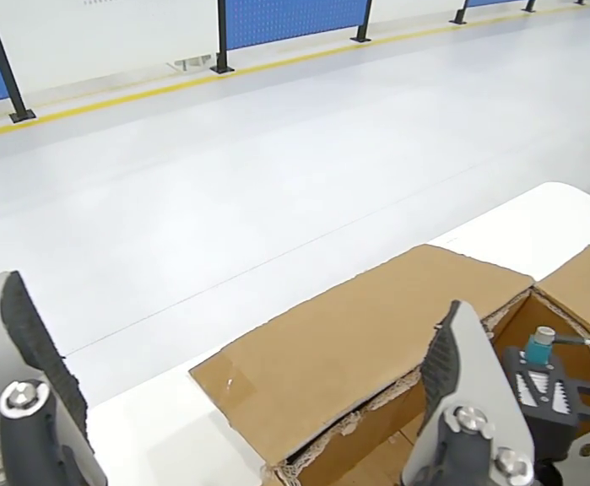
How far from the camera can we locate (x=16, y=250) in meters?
1.476

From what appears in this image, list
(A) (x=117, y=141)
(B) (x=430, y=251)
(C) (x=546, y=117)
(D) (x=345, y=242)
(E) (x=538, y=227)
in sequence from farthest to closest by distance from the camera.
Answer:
1. (C) (x=546, y=117)
2. (A) (x=117, y=141)
3. (D) (x=345, y=242)
4. (E) (x=538, y=227)
5. (B) (x=430, y=251)

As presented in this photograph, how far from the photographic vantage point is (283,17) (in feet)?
10.300

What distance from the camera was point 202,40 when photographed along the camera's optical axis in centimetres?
280.4

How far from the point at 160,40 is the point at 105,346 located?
217.0cm

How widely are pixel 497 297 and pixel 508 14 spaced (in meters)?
5.532

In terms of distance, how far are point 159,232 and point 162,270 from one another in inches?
8.80

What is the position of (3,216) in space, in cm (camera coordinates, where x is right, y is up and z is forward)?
(-126.7, 12.7, 161.8)

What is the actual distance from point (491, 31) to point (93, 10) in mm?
3762

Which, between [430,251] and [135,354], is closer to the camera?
[430,251]

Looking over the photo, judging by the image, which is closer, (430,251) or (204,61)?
(430,251)

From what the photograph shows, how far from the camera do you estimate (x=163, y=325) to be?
129.5 cm

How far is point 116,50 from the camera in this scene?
2.459 metres

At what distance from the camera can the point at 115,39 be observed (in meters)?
2.422

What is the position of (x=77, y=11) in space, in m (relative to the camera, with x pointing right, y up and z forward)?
(-1.216, 1.311, 2.213)

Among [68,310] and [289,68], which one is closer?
[68,310]

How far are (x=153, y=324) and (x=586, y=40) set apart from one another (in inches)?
202.88

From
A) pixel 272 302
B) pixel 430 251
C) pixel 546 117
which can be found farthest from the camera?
pixel 546 117

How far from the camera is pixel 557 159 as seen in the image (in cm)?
244.7

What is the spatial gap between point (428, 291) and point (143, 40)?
8.989 feet

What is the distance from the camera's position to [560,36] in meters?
4.382

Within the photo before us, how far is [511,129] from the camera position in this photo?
2.669 metres

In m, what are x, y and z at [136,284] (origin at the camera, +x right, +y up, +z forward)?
(-0.578, -0.150, 1.415)
